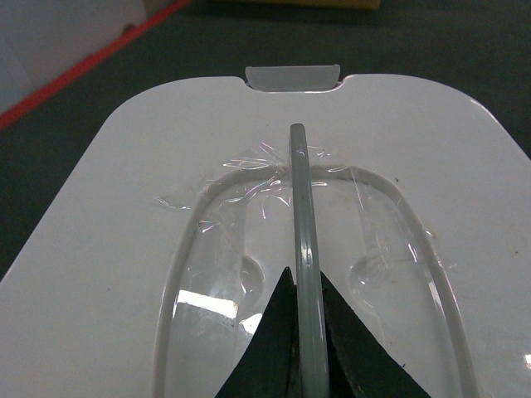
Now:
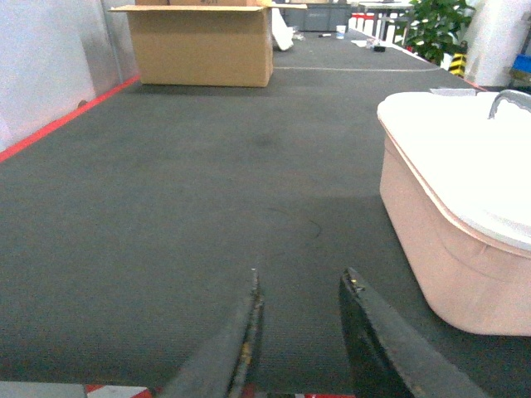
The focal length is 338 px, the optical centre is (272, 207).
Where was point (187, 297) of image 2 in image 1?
out of view
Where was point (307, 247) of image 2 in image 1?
out of view
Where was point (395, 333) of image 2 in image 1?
on the gripper
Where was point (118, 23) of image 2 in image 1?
out of view
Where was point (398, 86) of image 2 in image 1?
out of view
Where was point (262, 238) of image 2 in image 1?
hidden
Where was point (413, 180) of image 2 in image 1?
out of view
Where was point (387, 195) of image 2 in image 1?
out of view
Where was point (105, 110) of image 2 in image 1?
[155, 41]
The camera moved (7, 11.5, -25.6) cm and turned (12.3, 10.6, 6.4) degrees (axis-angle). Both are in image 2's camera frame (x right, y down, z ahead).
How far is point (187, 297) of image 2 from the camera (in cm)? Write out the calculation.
Match in image 1: out of view, so can't triangulate
Depth ≈ 38.0 cm
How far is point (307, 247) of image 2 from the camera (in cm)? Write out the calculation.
Match in image 1: out of view, so can't triangulate
Depth ≈ 45.0 cm
